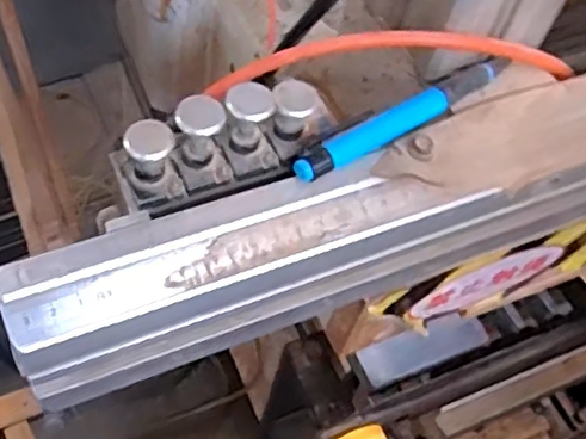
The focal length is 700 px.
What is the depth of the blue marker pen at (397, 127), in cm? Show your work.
Edges: (293, 175), (504, 65)
Actual span across the view ≈ 10.4 cm
Span in pixels = √((504 − 293)² + (175 − 65)²) = 238 px
Depth = focal length × actual span ÷ span in pixels = 700 × 10.4 ÷ 238 = 30.6 cm
